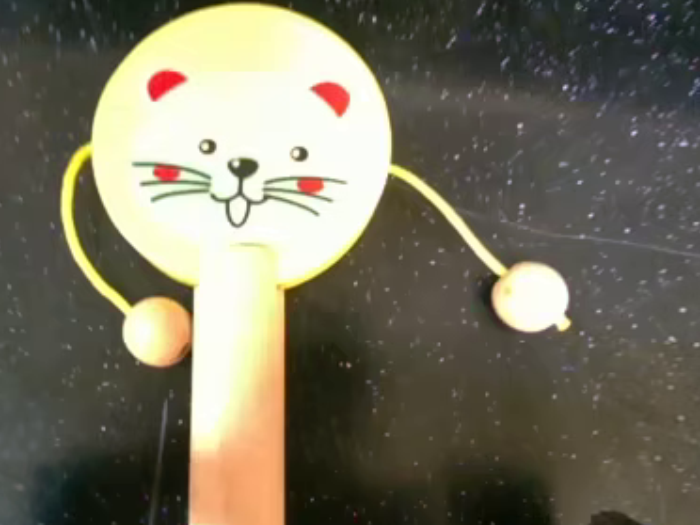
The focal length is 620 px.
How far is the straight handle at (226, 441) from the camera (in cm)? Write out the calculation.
Real span ~ 1.5 cm
Endpoints: (190, 441), (285, 441)
Apparent span = 285 - 190 = 95 px
Depth = focal length * real span / apparent span = 620 * 1.5 / 95 = 9.8 cm
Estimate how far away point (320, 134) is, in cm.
10.1
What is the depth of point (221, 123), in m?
0.101
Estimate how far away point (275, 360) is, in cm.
10.0
